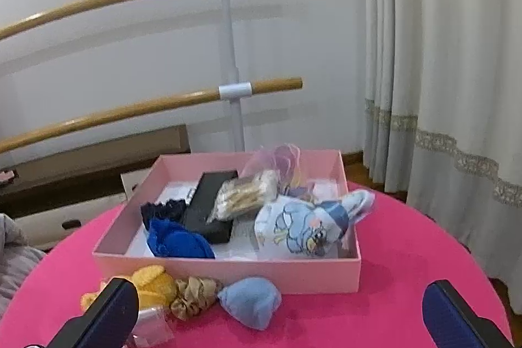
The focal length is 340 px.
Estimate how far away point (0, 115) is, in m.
1.301
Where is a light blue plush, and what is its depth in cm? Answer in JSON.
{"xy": [250, 301], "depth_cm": 29.8}
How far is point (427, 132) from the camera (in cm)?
134.8
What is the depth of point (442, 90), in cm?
122.6
